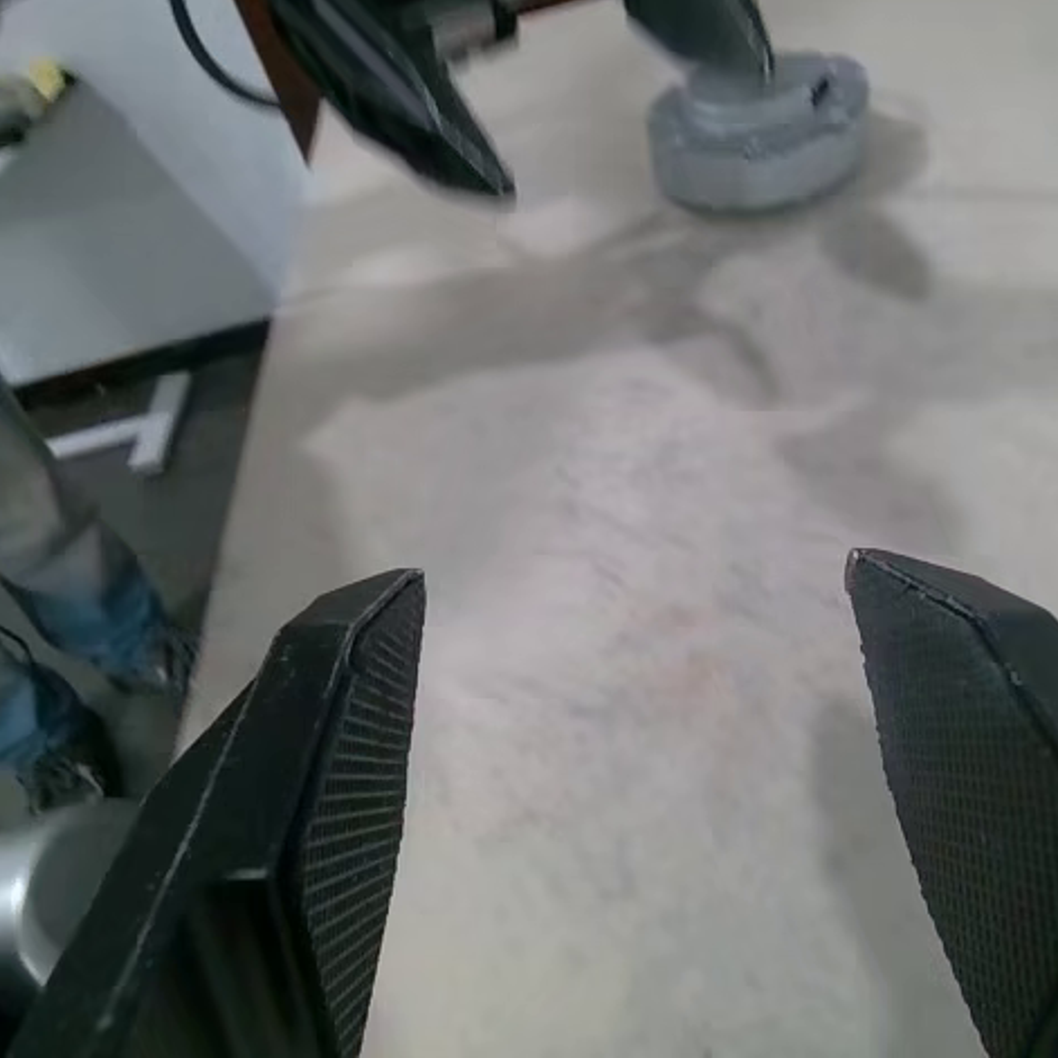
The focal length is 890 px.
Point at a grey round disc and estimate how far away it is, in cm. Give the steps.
Position in the image: (740, 147)
Endpoints: (652, 155), (864, 116)
Apparent size = √((864 − 652)² + (155 − 116)²) = 216 px
Actual size ≈ 7.7 cm
Distance = focal length × actual size ÷ apparent size = 890 × 7.7 ÷ 216 = 31.7 cm
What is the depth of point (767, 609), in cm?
21.4
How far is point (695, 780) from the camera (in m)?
0.189
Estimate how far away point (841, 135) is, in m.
0.316
